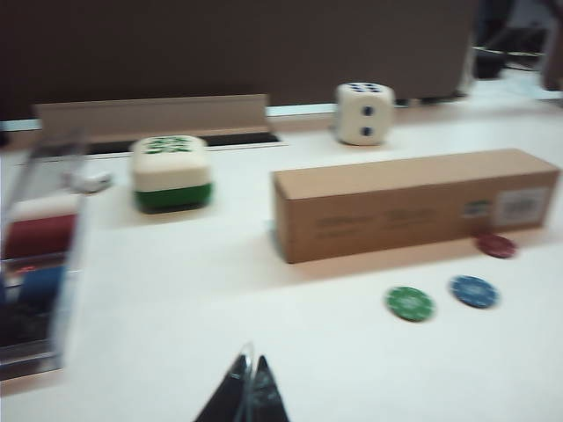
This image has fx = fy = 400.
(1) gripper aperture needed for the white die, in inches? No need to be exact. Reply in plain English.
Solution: That'd be about 3 in.
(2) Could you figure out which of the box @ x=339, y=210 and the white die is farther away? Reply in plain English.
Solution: It's the white die.
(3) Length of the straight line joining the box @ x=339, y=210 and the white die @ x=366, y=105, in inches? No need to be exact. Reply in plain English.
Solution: Close to 12 in.
